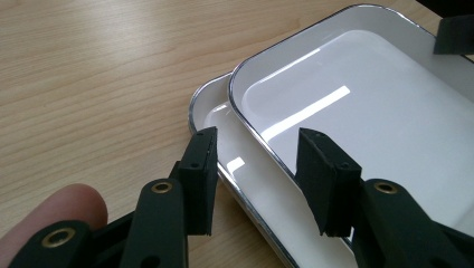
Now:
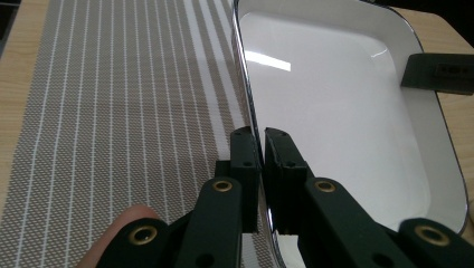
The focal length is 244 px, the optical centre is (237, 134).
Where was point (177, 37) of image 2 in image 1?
out of view
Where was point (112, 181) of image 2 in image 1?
out of view
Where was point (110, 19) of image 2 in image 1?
out of view
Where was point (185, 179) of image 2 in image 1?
out of view
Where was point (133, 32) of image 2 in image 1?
out of view
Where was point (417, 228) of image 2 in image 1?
on the gripper
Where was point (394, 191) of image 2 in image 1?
out of view
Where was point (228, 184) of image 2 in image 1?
on the gripper
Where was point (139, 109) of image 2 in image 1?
out of view
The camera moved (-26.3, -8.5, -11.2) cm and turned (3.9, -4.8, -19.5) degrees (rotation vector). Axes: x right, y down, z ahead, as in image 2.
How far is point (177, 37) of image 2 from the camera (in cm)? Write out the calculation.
Match in image 1: out of view, so can't triangulate
Depth by eye ≈ 28.9 cm
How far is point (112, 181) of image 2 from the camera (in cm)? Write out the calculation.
Match in image 1: out of view, so can't triangulate
Depth by eye ≈ 18.5 cm
